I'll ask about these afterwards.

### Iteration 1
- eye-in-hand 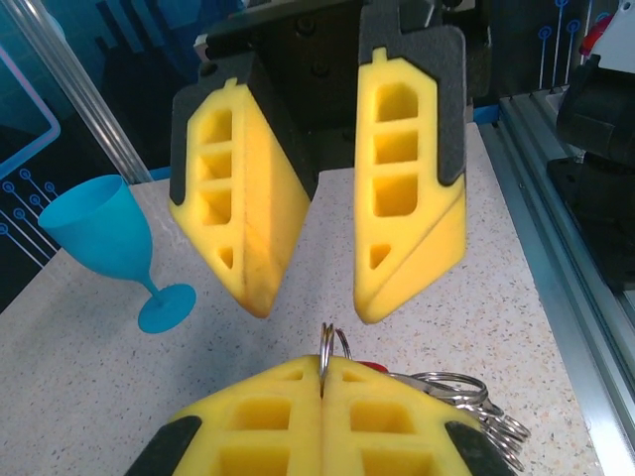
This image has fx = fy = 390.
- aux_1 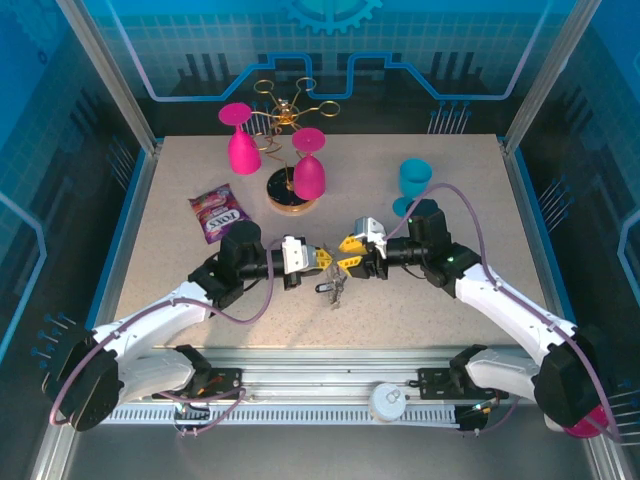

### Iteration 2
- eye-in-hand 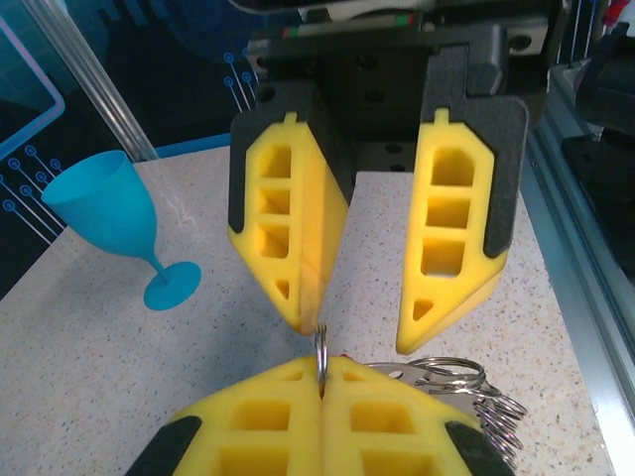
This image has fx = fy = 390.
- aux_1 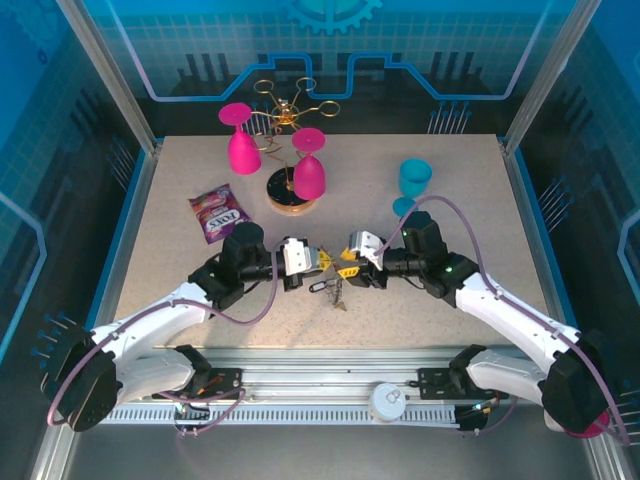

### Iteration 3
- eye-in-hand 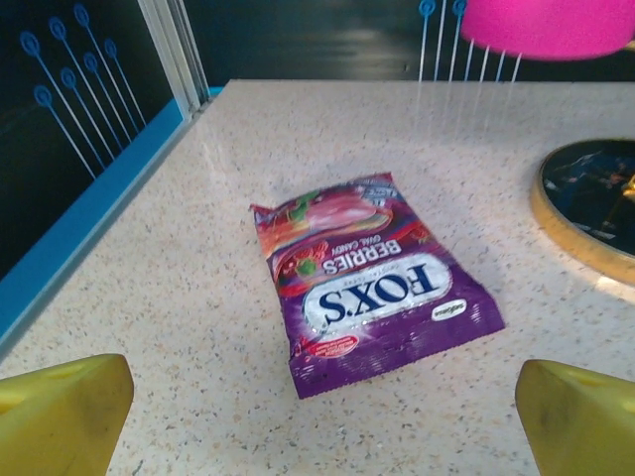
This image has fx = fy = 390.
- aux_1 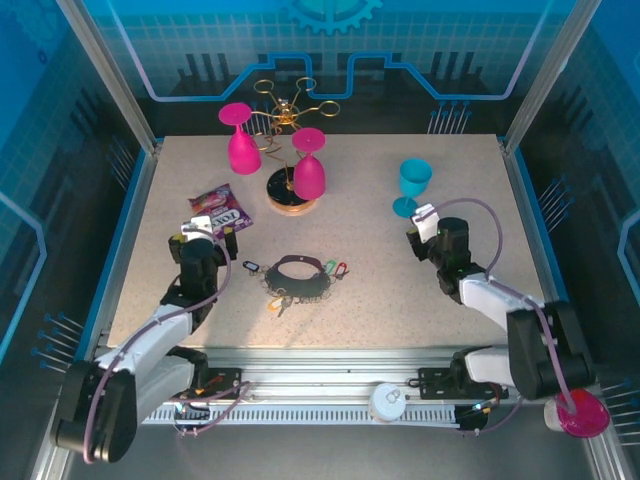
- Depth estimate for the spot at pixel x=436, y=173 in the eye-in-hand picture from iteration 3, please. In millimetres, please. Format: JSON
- {"answer_mm": 361}
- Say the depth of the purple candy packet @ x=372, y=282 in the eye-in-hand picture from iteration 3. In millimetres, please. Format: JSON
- {"answer_mm": 247}
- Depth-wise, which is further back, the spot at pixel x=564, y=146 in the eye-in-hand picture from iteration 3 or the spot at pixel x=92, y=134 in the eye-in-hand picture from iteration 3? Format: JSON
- {"answer": "spot at pixel x=92, y=134 in the eye-in-hand picture from iteration 3"}
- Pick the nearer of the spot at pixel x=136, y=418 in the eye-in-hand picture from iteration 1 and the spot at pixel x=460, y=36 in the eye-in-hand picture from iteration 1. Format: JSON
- {"answer": "spot at pixel x=460, y=36 in the eye-in-hand picture from iteration 1"}
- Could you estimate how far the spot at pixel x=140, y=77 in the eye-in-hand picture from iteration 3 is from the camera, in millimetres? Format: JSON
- {"answer_mm": 481}
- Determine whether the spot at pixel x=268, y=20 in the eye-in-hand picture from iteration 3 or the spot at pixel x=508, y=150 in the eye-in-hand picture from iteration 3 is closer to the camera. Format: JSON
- {"answer": "spot at pixel x=508, y=150 in the eye-in-hand picture from iteration 3"}
